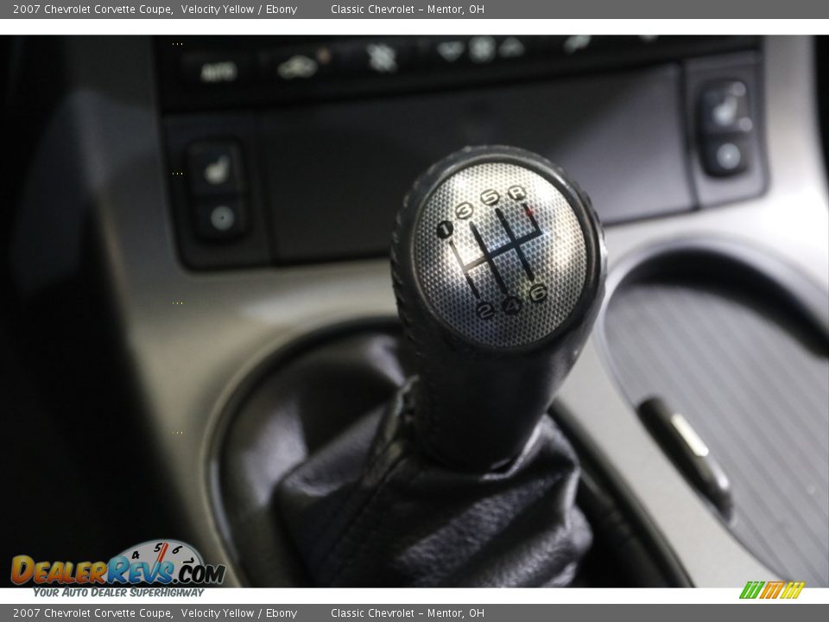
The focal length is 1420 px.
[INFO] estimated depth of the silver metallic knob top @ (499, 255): 34.6 cm.
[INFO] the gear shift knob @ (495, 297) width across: 5.1 cm.
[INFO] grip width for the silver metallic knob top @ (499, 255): 4.2 cm.
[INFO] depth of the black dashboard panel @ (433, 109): 52.4 cm.
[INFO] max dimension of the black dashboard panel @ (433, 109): 21.8 cm.
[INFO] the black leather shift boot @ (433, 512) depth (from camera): 42.2 cm.
